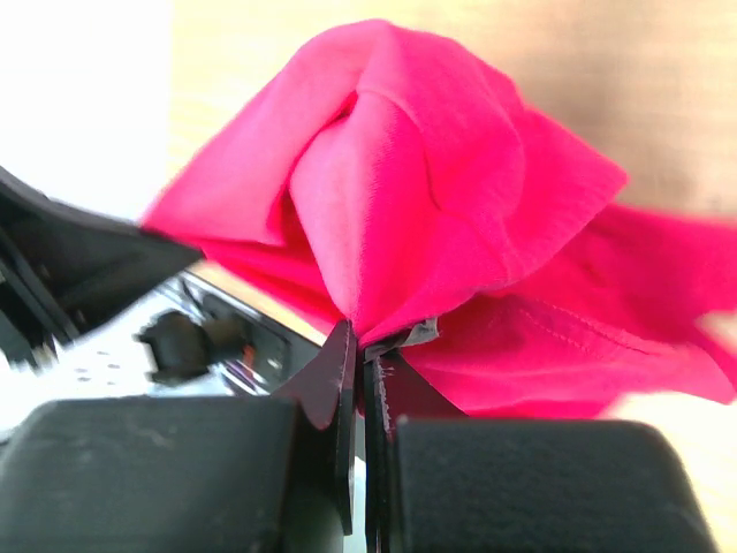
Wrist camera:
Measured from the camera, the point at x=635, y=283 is 29.8 centimeters away.
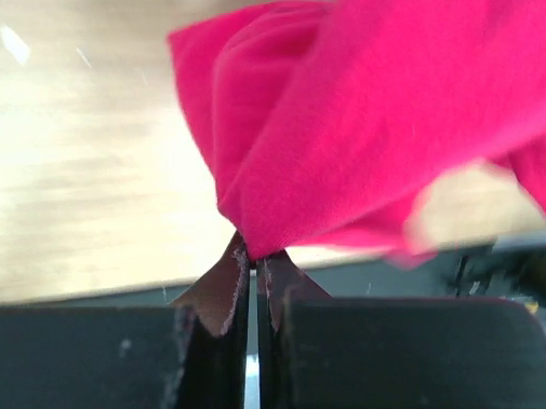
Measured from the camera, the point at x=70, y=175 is 35.4 centimeters away.
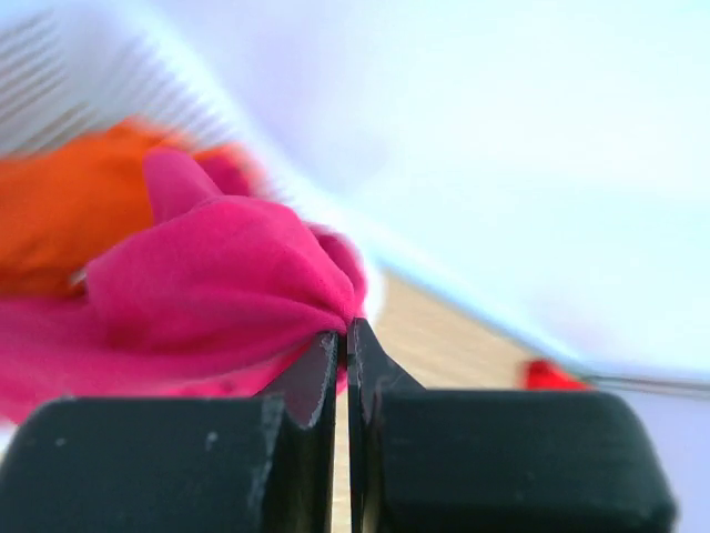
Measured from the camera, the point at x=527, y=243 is 48.0 centimeters away.
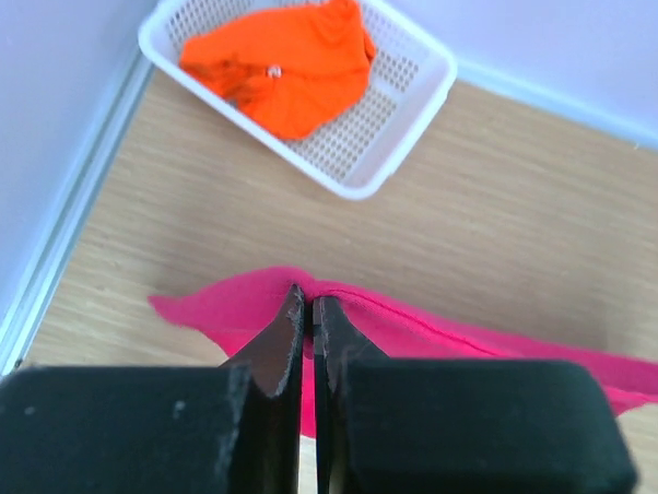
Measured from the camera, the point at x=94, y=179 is 56.7 centimeters away.
